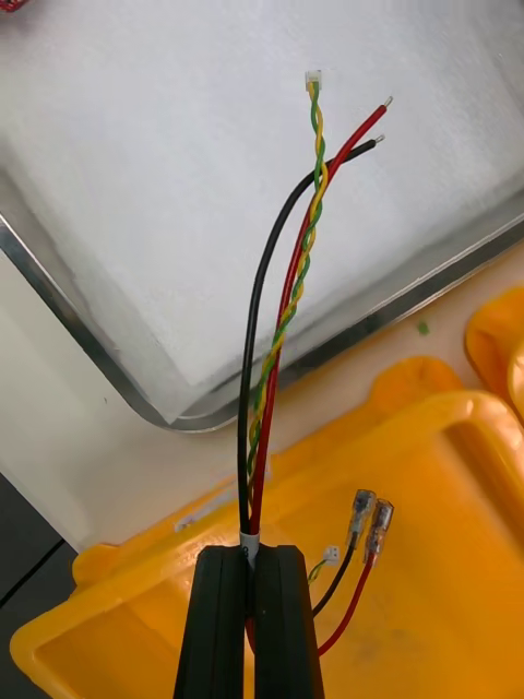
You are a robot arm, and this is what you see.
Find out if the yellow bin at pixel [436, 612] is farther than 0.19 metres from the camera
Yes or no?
Yes.
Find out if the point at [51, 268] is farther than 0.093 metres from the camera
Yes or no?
Yes.
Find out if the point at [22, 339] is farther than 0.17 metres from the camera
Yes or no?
Yes.
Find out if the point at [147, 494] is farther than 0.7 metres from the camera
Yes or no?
No.
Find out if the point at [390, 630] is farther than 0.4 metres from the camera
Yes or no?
No.
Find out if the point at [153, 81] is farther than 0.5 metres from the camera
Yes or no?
No.
